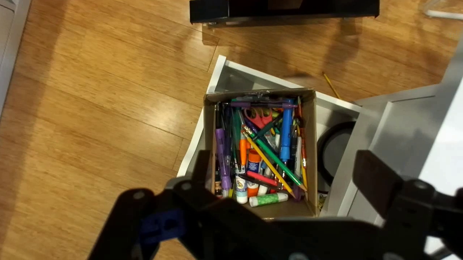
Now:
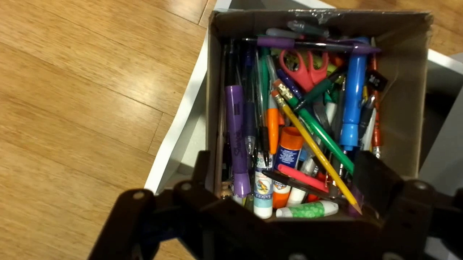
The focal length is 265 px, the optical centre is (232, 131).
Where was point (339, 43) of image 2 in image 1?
[275, 103]
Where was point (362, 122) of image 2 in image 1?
[292, 145]
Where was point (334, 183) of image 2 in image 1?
[279, 181]
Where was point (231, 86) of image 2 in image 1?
[218, 129]
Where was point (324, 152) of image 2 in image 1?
[272, 163]
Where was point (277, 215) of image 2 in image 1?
[250, 201]
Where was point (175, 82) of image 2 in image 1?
[191, 115]
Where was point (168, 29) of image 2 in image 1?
[185, 76]
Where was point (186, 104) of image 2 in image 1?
[196, 137]
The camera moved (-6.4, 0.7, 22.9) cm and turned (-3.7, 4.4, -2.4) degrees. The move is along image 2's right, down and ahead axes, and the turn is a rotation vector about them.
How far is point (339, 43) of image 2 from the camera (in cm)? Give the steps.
Same point in image 1: (275, 103)
Lens distortion: small
Without the rotation = (275, 103) rotated by (3.7, -4.4, 2.4) degrees = (256, 87)
Shift in x = 256 - 339 = -83 px
Pixels from centre = 256 - 232 = 24 px
Depth = (focal length * move right - pixels from centre * move ahead) / shift = (265 * (-6.4) - 24 * 22.9) / (-83) = (-1696 - 549.6) / (-83) = -2245.6 / (-83) = 27.1 cm
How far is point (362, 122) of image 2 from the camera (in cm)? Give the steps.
Same point in image 1: (292, 145)
Lens distortion: small
Without the rotation = (292, 145) rotated by (3.7, -4.4, 2.4) degrees = (271, 130)
Shift in x = 271 - 362 = -91 px
Pixels from centre = 271 - 232 = 39 px
Depth = (focal length * move right - pixels from centre * move ahead) / shift = (265 * (-6.4) - 39 * 22.9) / (-91) = (-1696 - 893.1) / (-91) = -2589.1 / (-91) = 28.5 cm
